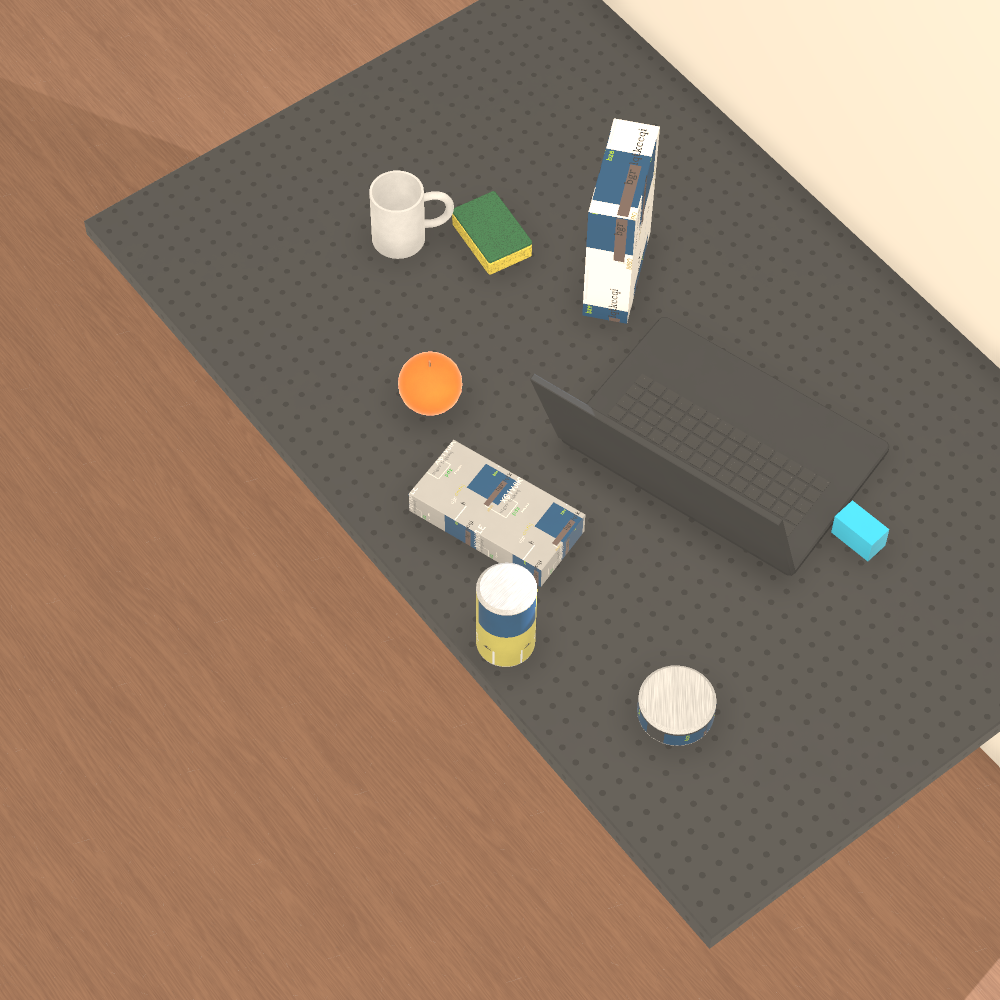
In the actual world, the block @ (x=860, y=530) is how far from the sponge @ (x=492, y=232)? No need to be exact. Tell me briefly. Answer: approx 0.6 m
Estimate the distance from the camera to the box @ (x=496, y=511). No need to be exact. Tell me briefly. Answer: Approximately 2.9 m.
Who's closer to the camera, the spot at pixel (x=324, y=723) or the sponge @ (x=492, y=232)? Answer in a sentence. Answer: Pretty sure it's the sponge @ (x=492, y=232).
